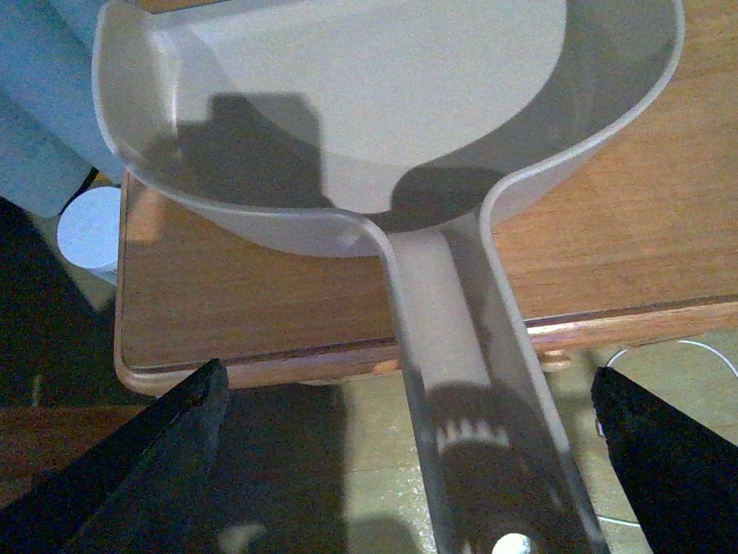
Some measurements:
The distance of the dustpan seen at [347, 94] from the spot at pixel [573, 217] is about 11.8 cm.
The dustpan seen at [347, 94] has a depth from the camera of 21.9 cm.
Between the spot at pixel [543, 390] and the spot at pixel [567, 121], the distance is 15.4 cm.
